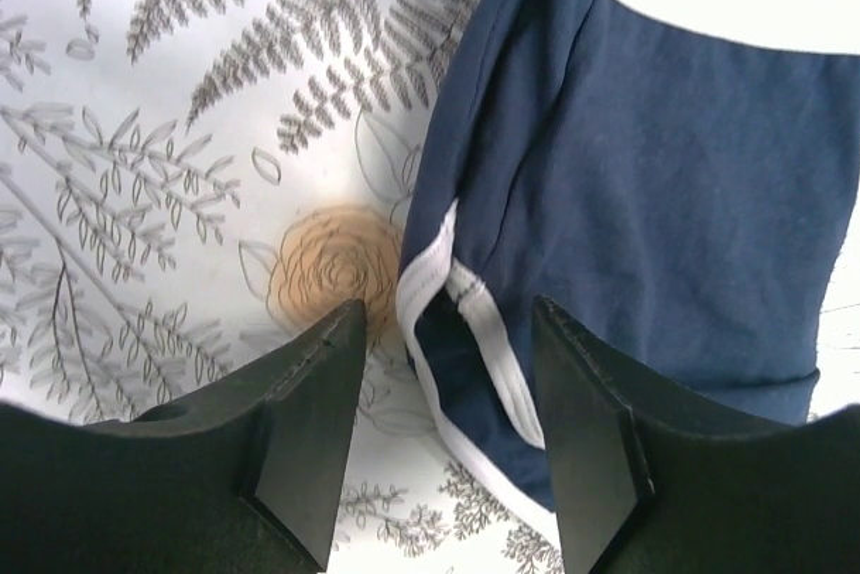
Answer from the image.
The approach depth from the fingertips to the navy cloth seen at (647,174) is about 3.6 cm.
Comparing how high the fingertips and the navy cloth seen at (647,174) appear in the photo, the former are lower.
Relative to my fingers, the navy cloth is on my right.
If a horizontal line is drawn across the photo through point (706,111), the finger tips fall below it.
